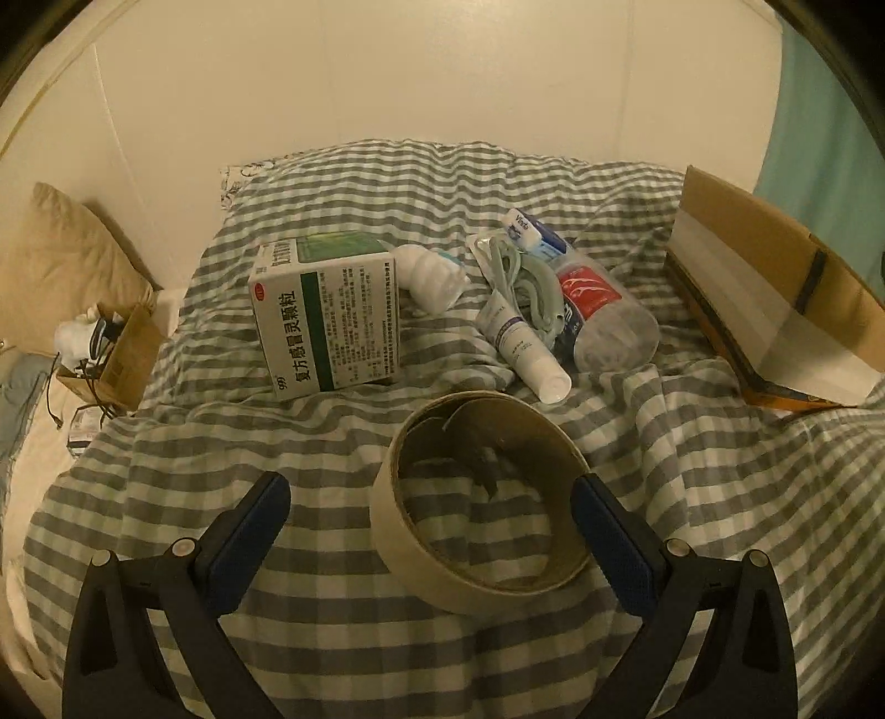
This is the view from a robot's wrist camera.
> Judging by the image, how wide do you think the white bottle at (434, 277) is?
3.6 cm
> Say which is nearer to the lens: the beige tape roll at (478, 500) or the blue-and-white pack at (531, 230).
the beige tape roll
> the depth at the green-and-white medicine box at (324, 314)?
16.4 cm
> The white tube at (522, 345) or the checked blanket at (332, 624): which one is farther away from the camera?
the white tube
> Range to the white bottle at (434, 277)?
23.3 cm
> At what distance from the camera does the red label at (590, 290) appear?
18.4 cm
